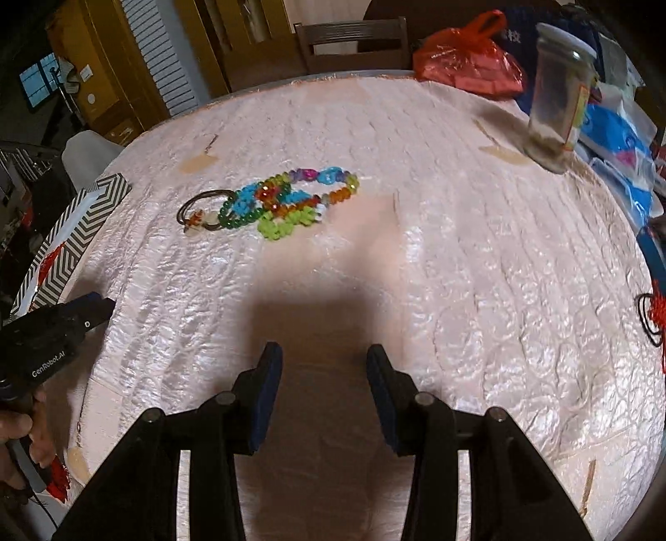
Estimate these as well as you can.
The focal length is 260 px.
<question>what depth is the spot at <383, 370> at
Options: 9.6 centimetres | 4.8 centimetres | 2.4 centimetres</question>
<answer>9.6 centimetres</answer>
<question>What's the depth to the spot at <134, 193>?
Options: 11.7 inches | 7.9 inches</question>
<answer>11.7 inches</answer>
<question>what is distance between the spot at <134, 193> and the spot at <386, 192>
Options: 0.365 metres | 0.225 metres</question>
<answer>0.365 metres</answer>
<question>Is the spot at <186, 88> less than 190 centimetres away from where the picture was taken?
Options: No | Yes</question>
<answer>Yes</answer>
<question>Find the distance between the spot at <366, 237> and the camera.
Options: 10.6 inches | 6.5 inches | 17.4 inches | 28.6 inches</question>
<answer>6.5 inches</answer>
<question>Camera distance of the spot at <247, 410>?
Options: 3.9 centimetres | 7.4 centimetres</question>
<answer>7.4 centimetres</answer>
